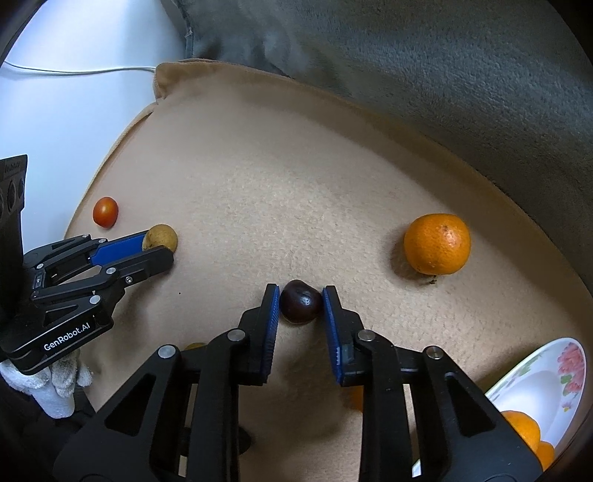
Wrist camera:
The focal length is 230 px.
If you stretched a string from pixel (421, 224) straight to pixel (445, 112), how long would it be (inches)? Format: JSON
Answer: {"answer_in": 2.3}
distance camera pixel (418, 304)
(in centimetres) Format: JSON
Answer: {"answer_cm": 11.1}
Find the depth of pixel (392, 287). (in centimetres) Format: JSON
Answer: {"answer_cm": 11.7}
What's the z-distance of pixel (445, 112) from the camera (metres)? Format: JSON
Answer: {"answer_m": 0.080}
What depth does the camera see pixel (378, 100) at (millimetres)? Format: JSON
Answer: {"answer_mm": 114}
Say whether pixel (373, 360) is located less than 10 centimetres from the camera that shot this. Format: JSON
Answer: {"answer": true}
